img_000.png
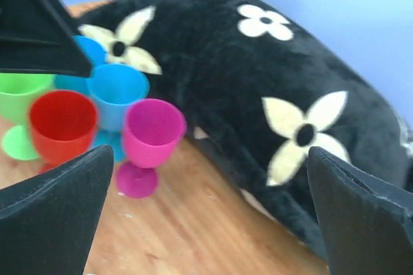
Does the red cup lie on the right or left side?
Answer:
left
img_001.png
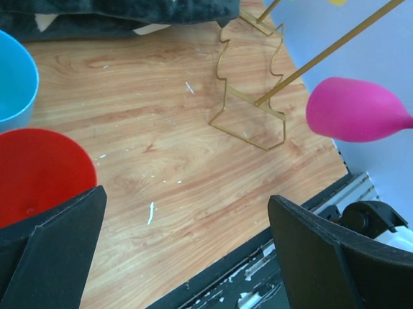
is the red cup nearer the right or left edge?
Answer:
left
